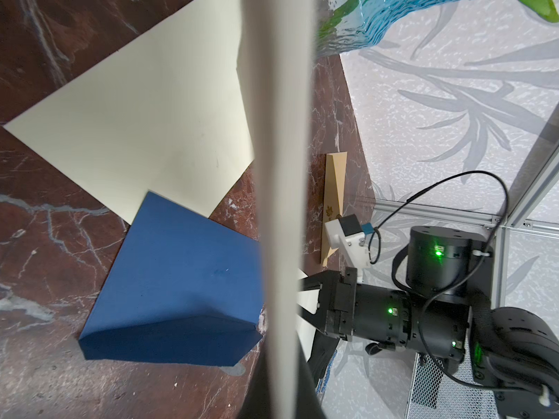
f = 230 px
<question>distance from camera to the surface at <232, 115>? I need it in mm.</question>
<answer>248 millimetres.</answer>
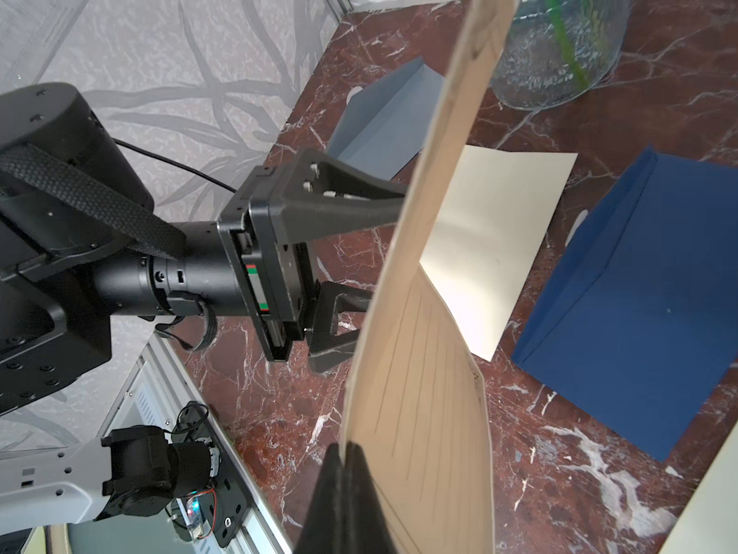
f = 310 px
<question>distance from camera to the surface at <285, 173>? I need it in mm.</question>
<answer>152 millimetres.</answer>
